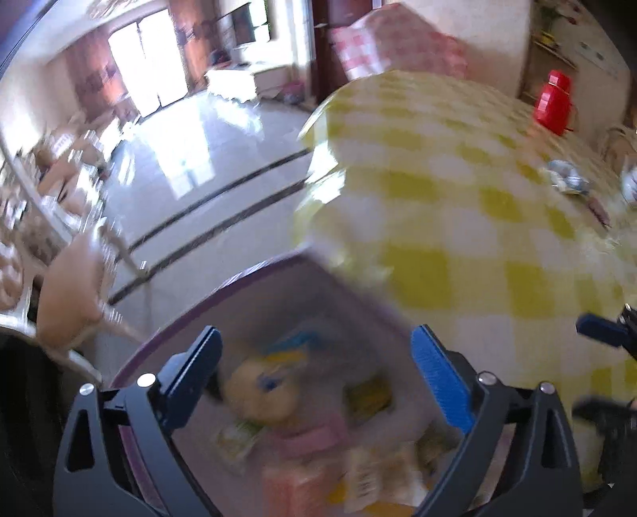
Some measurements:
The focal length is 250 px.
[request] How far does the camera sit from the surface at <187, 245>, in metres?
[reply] 1.310 metres from the camera.
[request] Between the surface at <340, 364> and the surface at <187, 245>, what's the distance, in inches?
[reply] Approximately 53.3 inches.
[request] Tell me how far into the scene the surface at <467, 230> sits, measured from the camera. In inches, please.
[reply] About 8.0 inches from the camera.
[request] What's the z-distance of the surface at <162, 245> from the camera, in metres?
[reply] Depth: 1.333 metres.
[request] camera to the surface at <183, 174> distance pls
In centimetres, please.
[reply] It's roughly 179.9 centimetres from the lens.
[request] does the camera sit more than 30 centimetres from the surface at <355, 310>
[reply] No.
